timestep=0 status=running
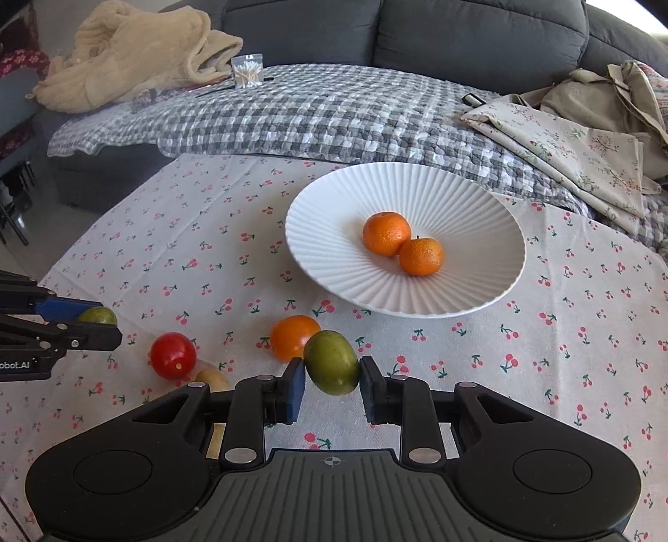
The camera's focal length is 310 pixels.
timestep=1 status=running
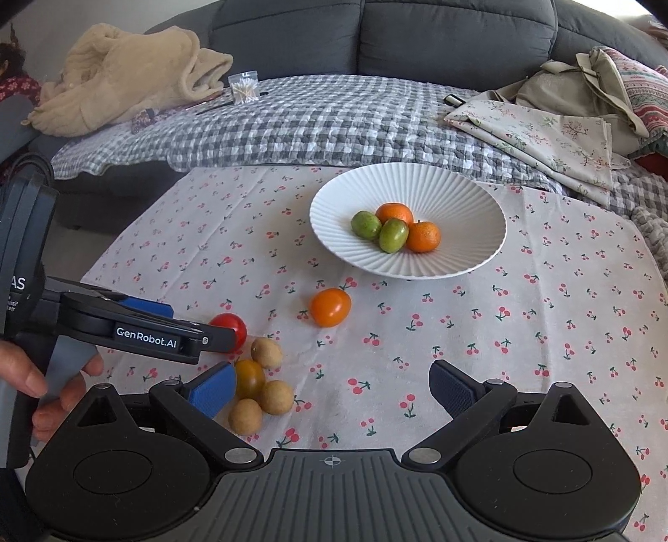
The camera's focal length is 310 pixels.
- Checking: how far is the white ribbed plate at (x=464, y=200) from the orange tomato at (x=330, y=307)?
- 21.6cm
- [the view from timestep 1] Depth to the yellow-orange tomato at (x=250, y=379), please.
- 22.3cm
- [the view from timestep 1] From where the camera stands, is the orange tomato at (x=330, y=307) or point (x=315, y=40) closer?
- the orange tomato at (x=330, y=307)
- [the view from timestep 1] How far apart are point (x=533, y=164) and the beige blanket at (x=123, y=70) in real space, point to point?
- 131.2cm
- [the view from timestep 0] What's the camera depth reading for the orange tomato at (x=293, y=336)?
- 20.9cm
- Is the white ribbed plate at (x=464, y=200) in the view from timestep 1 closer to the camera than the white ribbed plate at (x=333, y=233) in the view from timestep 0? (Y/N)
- N
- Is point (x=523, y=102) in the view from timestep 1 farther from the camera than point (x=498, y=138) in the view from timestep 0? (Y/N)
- Y
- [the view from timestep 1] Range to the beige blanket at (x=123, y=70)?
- 79.6cm
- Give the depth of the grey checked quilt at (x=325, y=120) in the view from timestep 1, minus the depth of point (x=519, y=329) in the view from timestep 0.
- 27.3cm
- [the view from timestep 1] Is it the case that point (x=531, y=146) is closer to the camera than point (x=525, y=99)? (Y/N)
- Y
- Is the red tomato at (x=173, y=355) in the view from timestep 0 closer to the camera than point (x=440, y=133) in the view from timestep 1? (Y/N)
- Y
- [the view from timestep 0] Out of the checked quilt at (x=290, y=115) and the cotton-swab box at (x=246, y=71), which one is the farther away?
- the cotton-swab box
